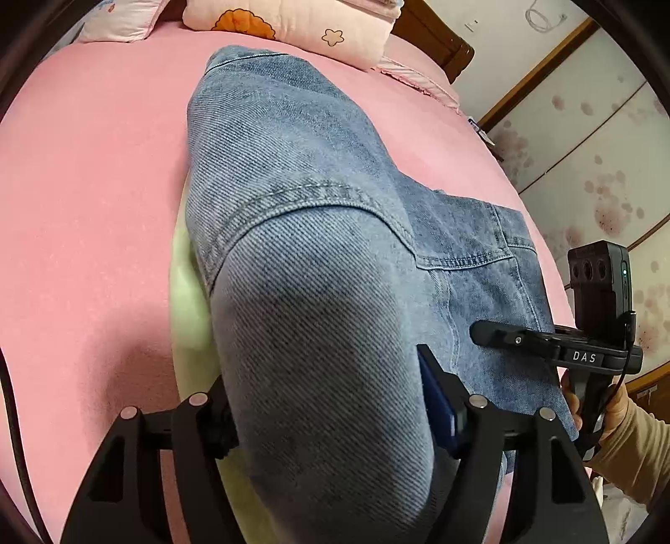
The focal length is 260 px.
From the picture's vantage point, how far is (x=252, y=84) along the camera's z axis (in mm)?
91

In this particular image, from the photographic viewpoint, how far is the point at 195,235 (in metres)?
0.074

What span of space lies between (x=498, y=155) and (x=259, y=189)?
1876 millimetres

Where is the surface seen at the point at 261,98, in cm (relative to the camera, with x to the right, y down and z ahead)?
(-3.0, -7.8, 8.6)

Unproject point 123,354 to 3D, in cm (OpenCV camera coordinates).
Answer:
(-11.8, 4.0, 10.6)

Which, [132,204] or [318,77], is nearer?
[318,77]

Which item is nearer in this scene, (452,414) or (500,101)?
(452,414)

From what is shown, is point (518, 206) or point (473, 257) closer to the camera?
point (473, 257)

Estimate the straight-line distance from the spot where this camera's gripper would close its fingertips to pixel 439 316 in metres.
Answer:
0.072

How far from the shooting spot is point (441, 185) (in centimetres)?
39.8

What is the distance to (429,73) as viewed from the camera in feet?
2.656

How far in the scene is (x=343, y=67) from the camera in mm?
538

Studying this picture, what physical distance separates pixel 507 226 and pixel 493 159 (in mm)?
984

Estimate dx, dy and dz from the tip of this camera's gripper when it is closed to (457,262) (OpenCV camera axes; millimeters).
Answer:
(92, -50, 44)

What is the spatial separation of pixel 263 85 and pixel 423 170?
360mm

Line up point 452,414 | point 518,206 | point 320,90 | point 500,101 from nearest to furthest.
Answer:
point 452,414, point 320,90, point 518,206, point 500,101

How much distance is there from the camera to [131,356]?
0.354 ft

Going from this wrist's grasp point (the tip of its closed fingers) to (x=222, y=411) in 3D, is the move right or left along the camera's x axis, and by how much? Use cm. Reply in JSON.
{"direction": "left", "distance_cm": 3.2}

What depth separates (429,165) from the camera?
41.7cm

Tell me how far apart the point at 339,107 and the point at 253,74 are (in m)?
0.051

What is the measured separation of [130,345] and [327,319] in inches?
5.03

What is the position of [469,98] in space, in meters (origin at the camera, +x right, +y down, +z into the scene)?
(0.953, -1.280, 1.266)

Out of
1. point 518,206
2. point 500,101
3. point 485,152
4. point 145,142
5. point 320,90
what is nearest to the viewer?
point 320,90

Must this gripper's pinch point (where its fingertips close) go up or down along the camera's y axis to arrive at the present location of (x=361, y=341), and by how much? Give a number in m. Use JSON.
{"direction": "up", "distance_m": 0.022}

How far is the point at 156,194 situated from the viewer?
0.157 m

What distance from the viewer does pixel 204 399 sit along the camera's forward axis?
0.066 meters

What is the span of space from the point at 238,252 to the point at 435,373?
0.072 meters
